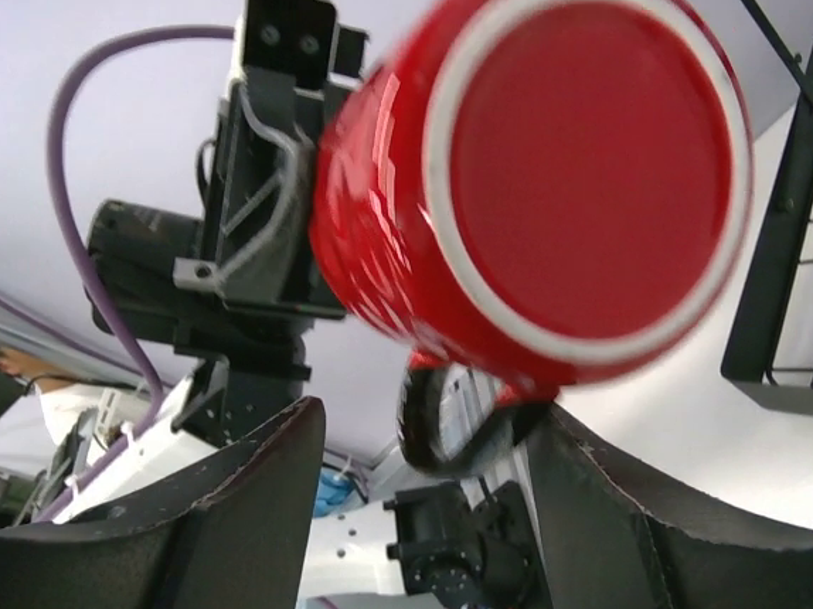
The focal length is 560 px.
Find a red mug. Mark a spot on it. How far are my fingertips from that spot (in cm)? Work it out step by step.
Where the fingertips would meet: at (423, 407), depth ~ 14.9 cm
Red mug: at (533, 189), depth ~ 9.2 cm
Forward = object depth - fingertip depth = 9.2 - 14.9 = -5.7 cm
Right of the fingertips ~ 2.0 cm
Down from the fingertips ~ -4.4 cm
Distance = sqrt(forward**2 + right**2 + down**2) = sqrt((-5.7)**2 + 2.0**2 + (-4.4)**2) = 7.5 cm
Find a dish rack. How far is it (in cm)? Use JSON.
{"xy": [808, 351], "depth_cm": 39.1}
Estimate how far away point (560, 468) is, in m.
0.110
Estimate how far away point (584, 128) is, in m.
0.093
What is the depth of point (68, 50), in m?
0.498
